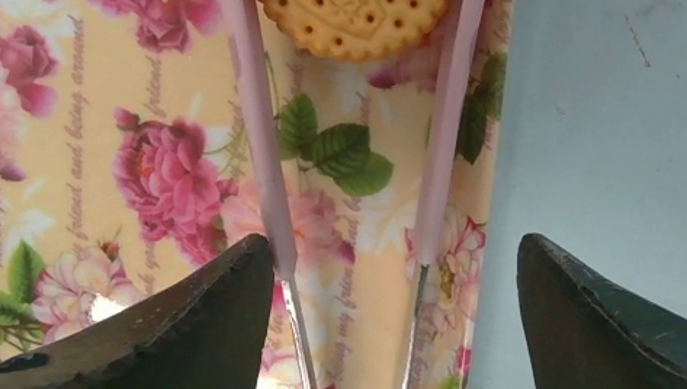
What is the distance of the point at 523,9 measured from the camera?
162mm

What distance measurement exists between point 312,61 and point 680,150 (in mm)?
104

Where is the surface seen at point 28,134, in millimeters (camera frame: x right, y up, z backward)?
(-86, 17, -178)

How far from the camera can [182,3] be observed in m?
0.166

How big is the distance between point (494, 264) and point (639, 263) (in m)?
0.042

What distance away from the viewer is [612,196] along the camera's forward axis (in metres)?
0.171

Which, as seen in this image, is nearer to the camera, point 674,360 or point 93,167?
point 674,360

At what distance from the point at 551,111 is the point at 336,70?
0.196 feet

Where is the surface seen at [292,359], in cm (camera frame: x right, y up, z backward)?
(-1.4, -4.8, -18.8)

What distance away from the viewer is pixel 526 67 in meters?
0.166

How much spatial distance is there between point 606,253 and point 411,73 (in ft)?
0.251

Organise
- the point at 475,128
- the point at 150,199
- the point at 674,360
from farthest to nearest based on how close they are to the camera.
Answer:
the point at 150,199
the point at 475,128
the point at 674,360

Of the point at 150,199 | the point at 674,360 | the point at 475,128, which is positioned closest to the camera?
the point at 674,360

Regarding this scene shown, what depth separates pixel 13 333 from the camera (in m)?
0.194

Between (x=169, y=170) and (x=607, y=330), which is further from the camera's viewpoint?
(x=169, y=170)

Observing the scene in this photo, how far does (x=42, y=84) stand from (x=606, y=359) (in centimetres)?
15.7

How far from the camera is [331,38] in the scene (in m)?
0.146

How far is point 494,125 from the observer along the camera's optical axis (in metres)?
0.154

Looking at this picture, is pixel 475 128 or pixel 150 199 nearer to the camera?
pixel 475 128

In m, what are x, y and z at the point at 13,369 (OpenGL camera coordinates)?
(-0.040, -0.021, -0.081)

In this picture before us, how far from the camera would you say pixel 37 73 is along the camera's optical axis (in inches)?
6.84

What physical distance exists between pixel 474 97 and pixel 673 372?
102mm

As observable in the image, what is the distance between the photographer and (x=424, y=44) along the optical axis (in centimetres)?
16.3
